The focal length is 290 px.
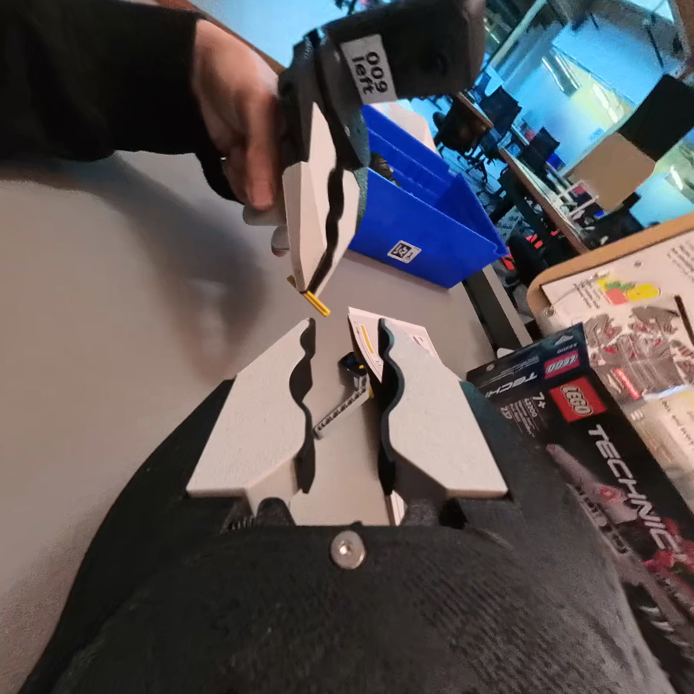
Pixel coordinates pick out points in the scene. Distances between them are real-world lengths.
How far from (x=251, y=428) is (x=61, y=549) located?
0.459ft

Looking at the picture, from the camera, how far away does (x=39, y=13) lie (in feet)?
0.527

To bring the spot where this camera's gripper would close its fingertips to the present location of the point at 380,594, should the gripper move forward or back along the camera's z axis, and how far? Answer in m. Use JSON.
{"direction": "back", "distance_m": 0.108}

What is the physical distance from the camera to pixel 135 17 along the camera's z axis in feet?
0.570

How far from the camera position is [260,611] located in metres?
0.043

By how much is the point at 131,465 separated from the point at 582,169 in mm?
2276

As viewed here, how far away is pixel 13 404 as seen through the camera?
14.8cm

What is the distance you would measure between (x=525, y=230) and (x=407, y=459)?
116.14 inches

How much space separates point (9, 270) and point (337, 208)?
7.96 inches

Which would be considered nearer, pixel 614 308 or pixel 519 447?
pixel 519 447

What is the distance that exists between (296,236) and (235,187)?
0.327 feet

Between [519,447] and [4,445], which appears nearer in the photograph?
[519,447]

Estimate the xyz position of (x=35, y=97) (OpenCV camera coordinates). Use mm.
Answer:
(-190, -152, 177)

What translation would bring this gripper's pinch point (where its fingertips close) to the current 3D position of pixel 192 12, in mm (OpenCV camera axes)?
(-96, -193, 28)

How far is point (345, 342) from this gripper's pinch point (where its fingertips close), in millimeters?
148

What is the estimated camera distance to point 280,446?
0.235 ft

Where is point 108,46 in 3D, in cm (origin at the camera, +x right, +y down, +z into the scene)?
(-14.3, -18.0, 17.5)

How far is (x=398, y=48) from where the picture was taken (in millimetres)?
171

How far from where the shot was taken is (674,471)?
21.7cm

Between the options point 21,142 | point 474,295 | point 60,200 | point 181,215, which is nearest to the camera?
point 21,142

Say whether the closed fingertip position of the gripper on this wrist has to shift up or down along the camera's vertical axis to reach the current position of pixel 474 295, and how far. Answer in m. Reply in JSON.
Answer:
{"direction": "up", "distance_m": 0.081}

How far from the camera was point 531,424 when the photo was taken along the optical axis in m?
0.273

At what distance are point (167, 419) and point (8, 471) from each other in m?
0.066

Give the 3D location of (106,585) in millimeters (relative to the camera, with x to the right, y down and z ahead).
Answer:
(-40, 40, 48)

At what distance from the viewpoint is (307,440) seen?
7.3cm

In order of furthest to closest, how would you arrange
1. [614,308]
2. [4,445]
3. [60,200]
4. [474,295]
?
[474,295] → [614,308] → [60,200] → [4,445]

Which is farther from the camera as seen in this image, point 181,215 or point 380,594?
point 181,215
